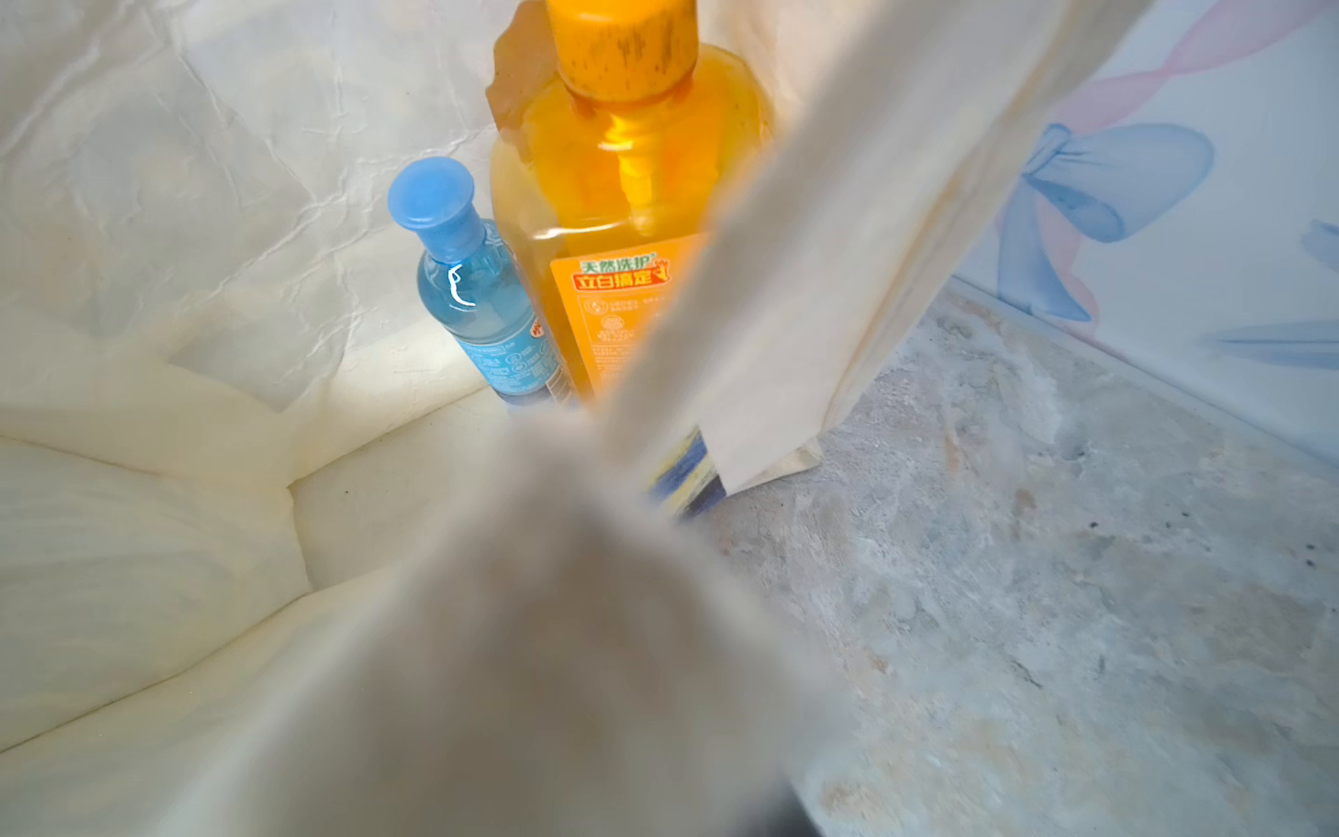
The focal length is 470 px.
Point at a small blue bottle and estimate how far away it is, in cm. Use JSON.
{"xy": [471, 291], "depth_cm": 19.4}
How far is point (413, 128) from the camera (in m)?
0.21
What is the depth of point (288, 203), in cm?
21.5
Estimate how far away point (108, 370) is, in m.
0.20
